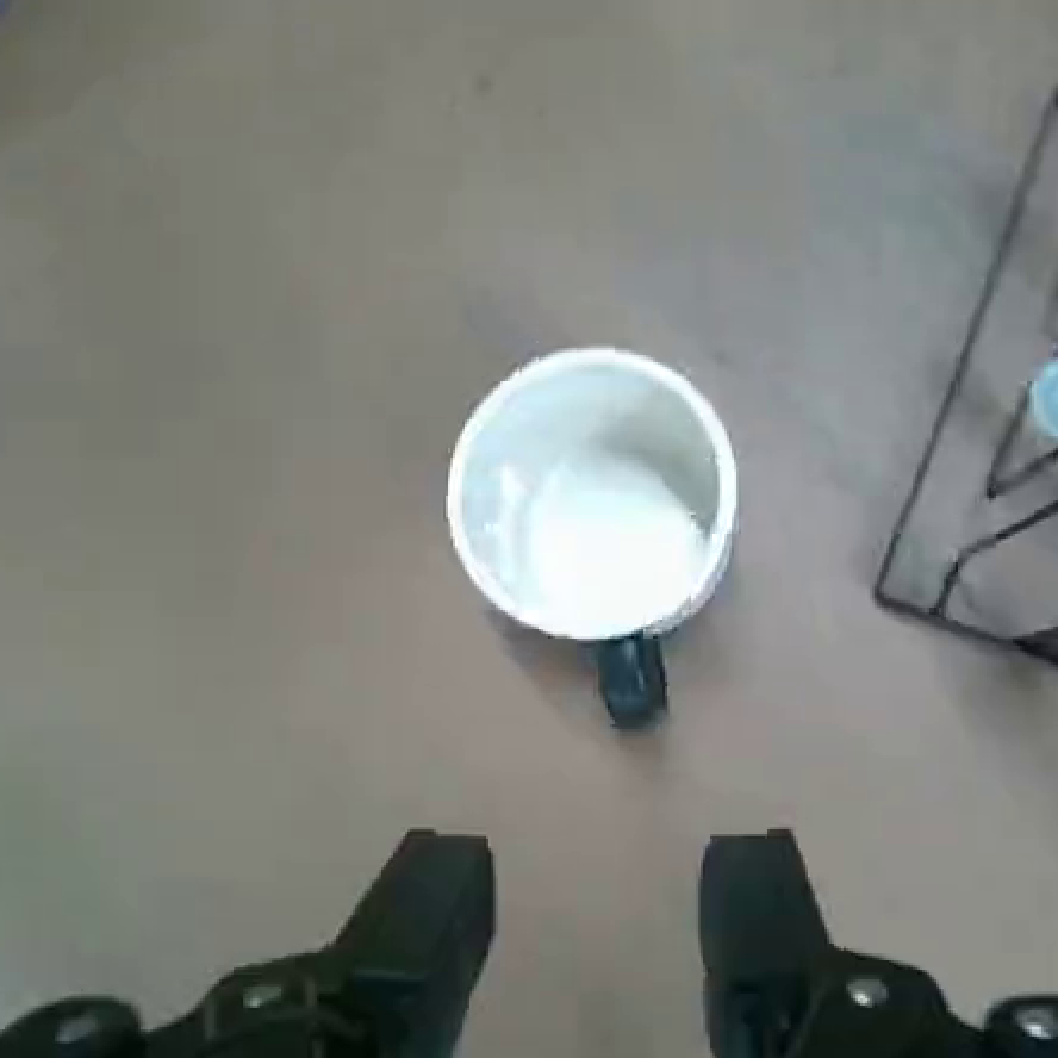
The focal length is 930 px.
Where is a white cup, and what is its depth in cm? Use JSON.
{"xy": [592, 482], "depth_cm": 37.7}
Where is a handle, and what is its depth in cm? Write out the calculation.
Pixel: (635, 689)
Edge pixels: (598, 685), (662, 679)
Span in the image = sqrt((662 - 598)**2 + (685 - 679)**2) = 64 px
Actual span ~ 2.2 cm
Depth = focal length * actual span / span in the image = 930 * 2.2 / 64 = 32.0 cm
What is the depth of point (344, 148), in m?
0.421
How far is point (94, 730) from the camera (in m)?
0.399
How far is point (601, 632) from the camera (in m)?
0.293
